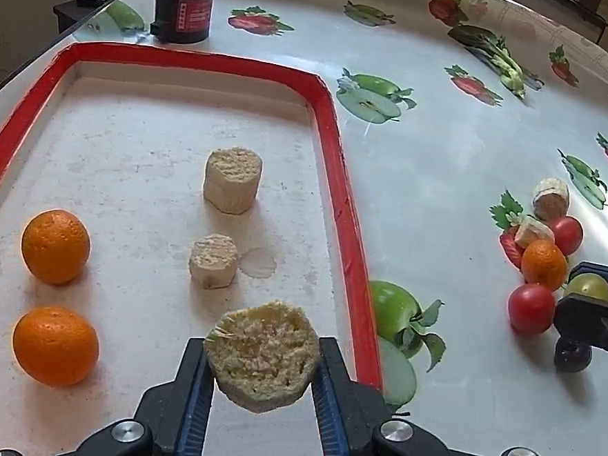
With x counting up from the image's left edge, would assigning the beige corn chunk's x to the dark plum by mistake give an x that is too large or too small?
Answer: Too small
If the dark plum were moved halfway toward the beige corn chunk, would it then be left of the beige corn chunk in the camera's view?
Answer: No
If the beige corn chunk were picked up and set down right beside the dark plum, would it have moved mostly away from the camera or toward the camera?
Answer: Away from the camera
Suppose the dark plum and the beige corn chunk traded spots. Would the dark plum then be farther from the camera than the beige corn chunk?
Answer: No
